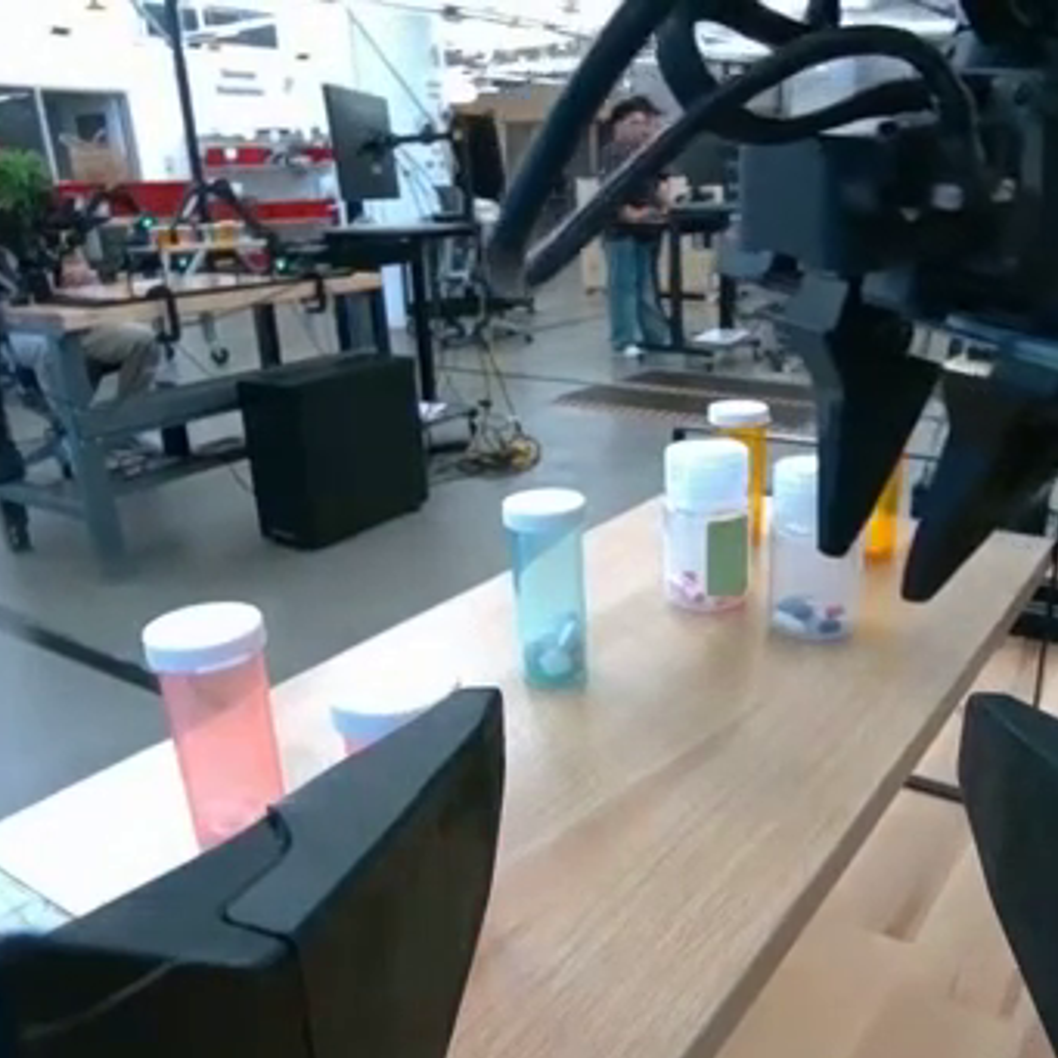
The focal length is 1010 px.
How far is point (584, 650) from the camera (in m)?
0.342
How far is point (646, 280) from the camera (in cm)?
566.9
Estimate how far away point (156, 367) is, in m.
3.539
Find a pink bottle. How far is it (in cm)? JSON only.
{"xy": [209, 637], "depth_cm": 23.3}
